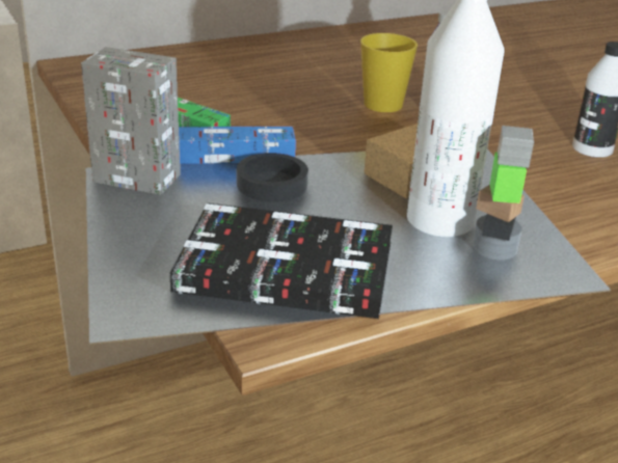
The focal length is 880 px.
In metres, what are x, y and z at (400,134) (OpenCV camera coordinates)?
(0.128, -0.135, 1.224)

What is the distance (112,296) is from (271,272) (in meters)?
0.17

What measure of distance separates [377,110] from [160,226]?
0.49 meters

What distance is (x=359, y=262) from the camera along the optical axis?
994mm

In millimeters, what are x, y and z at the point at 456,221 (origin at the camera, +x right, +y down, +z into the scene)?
(184, -12, 1090)

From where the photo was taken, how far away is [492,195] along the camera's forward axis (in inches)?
40.43

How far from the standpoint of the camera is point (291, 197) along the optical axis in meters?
1.16

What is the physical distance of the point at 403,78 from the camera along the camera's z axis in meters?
1.40

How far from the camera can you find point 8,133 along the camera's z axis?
2172mm

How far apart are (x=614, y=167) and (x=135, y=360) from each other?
45.33 inches

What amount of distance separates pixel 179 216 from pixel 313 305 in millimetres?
254

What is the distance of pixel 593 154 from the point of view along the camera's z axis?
1319mm

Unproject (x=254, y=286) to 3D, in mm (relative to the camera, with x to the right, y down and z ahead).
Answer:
(-58, 59, 950)

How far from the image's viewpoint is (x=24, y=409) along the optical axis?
72.04 inches

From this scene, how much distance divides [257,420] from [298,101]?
72.4cm

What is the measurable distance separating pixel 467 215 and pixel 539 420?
927mm

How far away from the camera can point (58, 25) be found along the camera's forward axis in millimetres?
1539

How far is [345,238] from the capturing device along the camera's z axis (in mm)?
1037
